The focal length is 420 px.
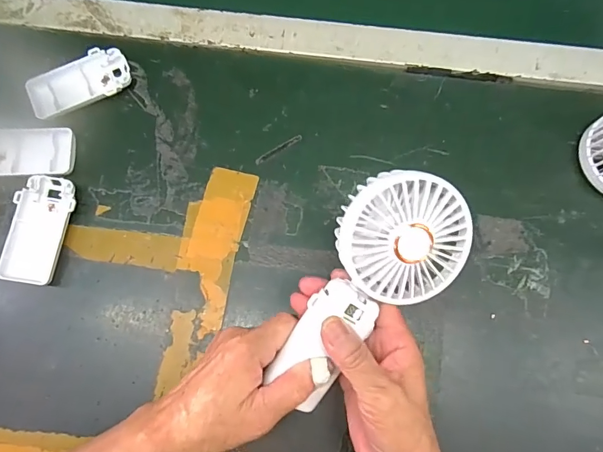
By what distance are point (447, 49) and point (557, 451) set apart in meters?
0.372

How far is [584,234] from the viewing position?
0.378 meters

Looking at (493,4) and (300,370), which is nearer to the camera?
(300,370)

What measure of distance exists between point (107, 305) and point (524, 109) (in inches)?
16.96

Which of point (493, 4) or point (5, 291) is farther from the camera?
point (493, 4)

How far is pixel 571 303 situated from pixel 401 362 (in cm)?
19.3

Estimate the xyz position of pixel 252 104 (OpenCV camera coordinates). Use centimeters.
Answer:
(-4.8, -12.0, 40.9)

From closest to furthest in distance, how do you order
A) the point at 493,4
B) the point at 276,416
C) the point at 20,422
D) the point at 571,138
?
the point at 276,416, the point at 20,422, the point at 571,138, the point at 493,4

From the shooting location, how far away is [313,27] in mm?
421

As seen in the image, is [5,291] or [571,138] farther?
[571,138]

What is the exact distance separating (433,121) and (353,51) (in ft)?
0.349

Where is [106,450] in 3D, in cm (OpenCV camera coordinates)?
(-12.6, 14.5, 26.8)

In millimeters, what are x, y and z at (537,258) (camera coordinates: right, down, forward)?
(213, 29, 373)

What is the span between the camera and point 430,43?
413 millimetres

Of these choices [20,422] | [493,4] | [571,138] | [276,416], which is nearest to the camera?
[276,416]

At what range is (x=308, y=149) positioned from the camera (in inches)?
15.76

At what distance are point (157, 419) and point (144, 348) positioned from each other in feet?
0.300

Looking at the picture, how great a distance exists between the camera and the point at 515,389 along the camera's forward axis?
349 mm

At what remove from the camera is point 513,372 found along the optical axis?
0.352 m

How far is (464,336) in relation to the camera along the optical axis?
1.171 feet

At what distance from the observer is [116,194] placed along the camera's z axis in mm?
385

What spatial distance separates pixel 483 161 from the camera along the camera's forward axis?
1.304 ft

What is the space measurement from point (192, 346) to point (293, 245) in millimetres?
123
